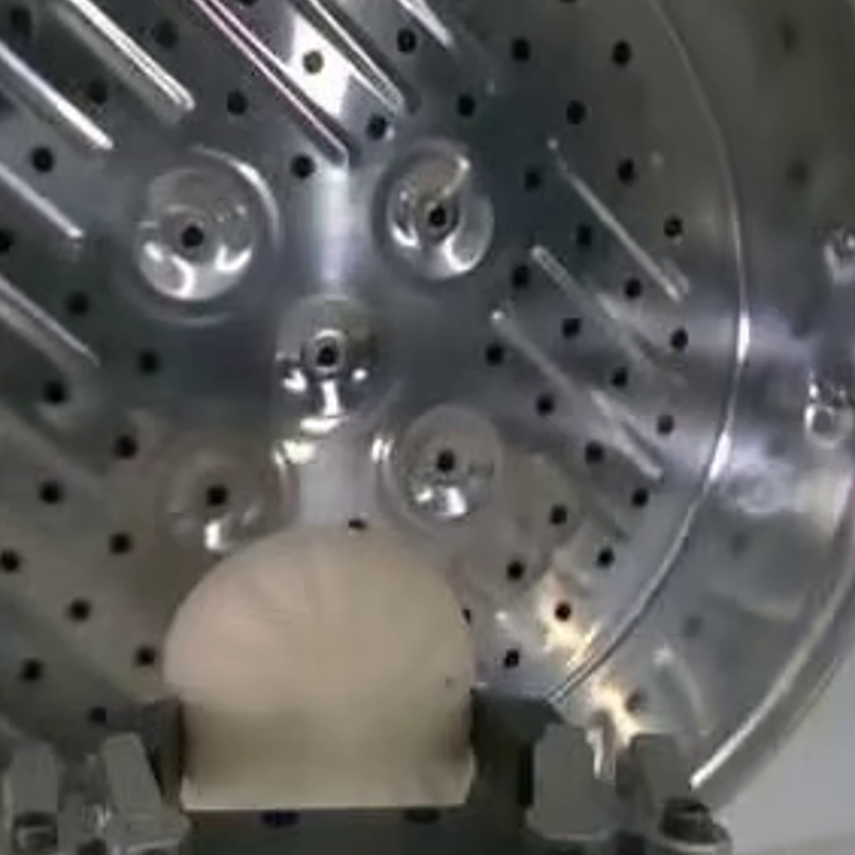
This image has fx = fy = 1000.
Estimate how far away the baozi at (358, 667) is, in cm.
23.4
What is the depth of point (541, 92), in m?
0.293
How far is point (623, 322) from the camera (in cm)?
31.8
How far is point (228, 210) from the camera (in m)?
0.275
